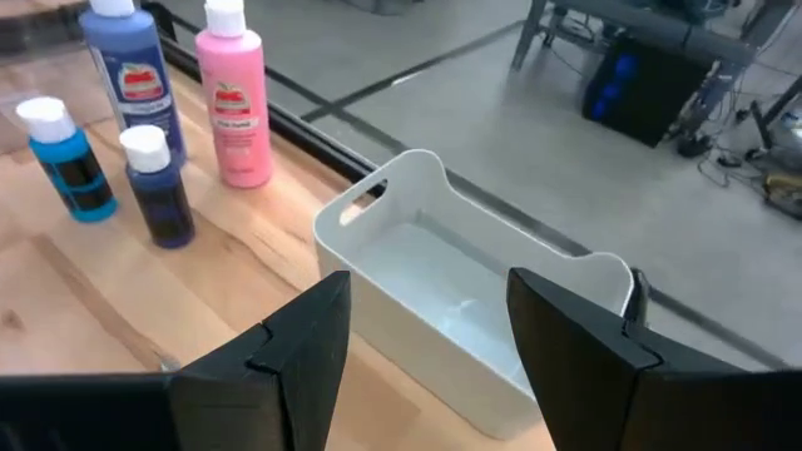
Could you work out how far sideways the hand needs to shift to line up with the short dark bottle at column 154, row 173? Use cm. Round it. 18cm to the left
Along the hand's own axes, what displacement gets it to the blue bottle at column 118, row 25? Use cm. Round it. 22cm to the left, 9cm up, 23cm forward
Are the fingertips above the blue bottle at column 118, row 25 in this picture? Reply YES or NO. NO
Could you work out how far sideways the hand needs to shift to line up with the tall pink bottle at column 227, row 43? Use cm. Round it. 14cm to the left
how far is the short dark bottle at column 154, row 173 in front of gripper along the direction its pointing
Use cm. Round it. 18cm
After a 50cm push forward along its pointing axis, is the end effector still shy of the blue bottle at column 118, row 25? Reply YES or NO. NO
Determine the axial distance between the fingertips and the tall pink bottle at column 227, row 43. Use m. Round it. 0.23m
